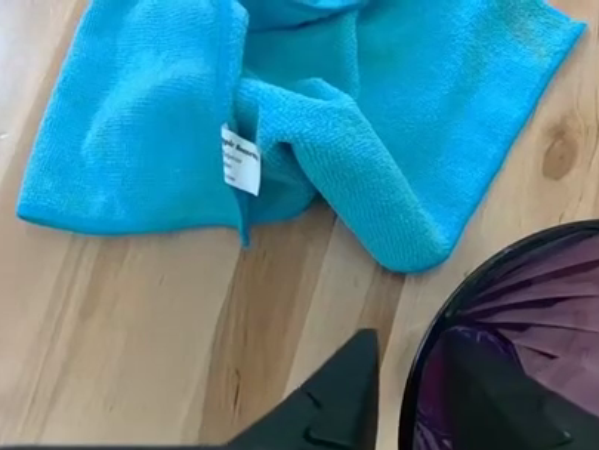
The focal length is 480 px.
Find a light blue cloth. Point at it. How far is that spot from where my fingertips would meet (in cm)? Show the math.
Where the fingertips would meet: at (417, 354), depth ≈ 11.0 cm
Light blue cloth: at (380, 96), depth ≈ 25.9 cm
Forward = object depth − fingertip depth = 25.9 − 11.0 = 14.9 cm
Right of the fingertips ≈ -0.6 cm
Down from the fingertips ≈ -11.3 cm
Total distance = √(forward² + right² + down²) = √(14.9² + (-0.6)² + (-11.3)²) = 18.7 cm
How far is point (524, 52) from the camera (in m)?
0.272
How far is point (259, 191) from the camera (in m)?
0.232
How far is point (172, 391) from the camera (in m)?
0.244
